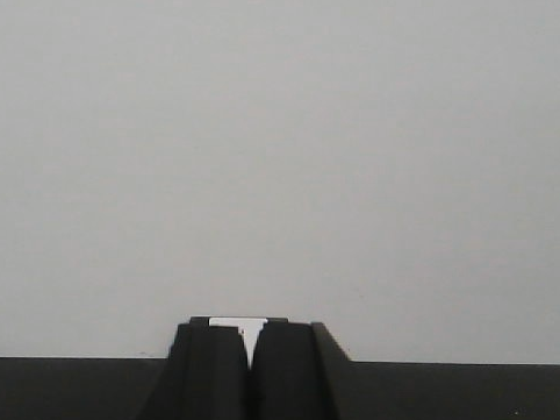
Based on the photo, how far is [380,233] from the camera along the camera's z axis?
83.2 cm

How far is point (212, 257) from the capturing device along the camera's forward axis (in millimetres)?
832

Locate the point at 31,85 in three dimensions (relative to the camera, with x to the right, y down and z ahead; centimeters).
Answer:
(-33.8, -17.0, 76.9)

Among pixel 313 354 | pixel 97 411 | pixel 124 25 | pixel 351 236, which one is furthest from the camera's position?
pixel 351 236

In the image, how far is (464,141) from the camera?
2.646 feet

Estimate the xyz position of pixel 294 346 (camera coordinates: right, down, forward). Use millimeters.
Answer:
(3, 25, 105)

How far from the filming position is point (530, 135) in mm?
807

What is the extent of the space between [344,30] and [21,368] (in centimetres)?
65.0

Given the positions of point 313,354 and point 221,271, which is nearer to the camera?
point 313,354

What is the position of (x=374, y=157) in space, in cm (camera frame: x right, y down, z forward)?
(13.1, -7.3, 80.7)

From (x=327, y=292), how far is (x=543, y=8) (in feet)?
1.56

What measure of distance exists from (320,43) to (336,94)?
7.1 cm

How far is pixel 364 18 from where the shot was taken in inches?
30.15

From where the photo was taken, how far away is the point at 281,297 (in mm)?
849

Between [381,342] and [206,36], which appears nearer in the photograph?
[206,36]

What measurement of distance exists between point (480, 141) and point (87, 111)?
540 mm

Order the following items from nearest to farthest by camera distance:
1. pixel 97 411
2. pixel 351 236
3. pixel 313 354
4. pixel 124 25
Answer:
pixel 313 354, pixel 97 411, pixel 124 25, pixel 351 236

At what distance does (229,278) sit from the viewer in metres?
0.84

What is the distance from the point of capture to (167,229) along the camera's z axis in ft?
2.69

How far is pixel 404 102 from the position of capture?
0.79m

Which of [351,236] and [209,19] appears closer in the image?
[209,19]

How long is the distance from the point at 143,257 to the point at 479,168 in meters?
0.49

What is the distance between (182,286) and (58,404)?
227mm
